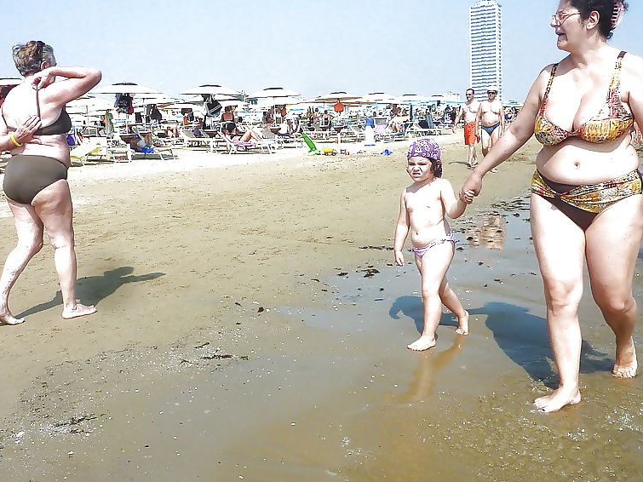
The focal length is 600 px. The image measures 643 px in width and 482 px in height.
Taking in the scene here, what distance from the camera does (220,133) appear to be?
22432mm

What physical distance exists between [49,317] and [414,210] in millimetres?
2912

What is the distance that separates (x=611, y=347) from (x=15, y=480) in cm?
344

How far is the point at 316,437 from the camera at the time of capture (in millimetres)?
2833

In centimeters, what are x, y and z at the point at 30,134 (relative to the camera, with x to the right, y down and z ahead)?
(-206, -76, 431)

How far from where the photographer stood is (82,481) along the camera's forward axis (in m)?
2.57

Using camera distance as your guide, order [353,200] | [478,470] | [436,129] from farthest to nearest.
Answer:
[436,129] → [353,200] → [478,470]

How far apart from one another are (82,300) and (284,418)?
2.82 metres

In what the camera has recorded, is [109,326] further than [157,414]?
Yes

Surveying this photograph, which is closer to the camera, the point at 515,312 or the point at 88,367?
the point at 88,367

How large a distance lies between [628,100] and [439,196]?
1405 millimetres

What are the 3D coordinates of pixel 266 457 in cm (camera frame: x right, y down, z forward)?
(-25, 97, 269)

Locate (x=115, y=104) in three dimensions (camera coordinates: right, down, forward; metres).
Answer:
(-9.70, -6.45, 28.48)

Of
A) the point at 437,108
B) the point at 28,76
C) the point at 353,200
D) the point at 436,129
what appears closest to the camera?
the point at 28,76

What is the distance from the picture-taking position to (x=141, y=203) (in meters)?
9.75

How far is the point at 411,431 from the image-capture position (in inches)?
113

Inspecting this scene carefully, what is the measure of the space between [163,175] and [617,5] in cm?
1196

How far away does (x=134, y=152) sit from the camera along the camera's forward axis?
772 inches

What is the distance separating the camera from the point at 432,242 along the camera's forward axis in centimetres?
393

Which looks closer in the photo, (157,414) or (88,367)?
(157,414)

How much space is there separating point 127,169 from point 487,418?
549 inches

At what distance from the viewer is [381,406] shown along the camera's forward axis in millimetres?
3116

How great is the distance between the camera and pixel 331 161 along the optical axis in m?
16.6
